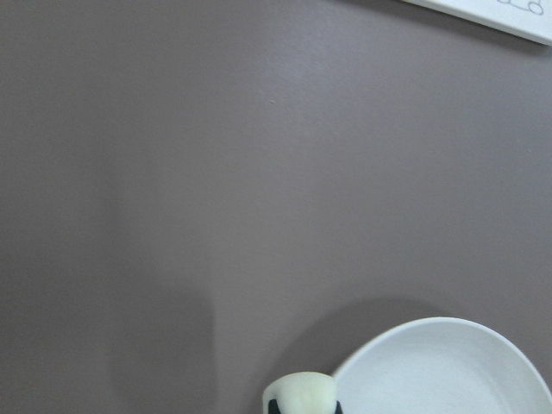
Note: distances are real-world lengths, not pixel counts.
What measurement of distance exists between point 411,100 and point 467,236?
109mm

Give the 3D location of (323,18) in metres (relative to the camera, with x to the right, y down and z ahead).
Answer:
(0.033, -0.137, 0.287)

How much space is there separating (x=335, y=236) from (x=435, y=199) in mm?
88

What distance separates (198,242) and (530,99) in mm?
311

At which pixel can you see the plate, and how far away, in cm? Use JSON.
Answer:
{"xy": [448, 371], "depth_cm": 25.9}

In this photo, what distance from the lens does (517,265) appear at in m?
0.305

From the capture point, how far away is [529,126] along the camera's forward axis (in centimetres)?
33.8

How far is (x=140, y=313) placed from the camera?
21.1 centimetres

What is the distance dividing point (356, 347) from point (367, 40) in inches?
8.52

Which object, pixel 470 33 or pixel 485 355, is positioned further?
pixel 470 33

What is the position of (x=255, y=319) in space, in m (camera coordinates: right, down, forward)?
(-0.012, 0.063, 0.231)

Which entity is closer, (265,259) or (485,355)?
(265,259)

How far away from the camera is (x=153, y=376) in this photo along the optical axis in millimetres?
208

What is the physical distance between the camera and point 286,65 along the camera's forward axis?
0.270m

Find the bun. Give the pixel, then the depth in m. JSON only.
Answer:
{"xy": [301, 392], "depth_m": 0.137}

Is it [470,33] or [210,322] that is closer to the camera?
[210,322]

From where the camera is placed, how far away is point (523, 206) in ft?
1.043

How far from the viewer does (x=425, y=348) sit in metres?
0.252

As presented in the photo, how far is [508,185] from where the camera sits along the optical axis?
31.7 cm
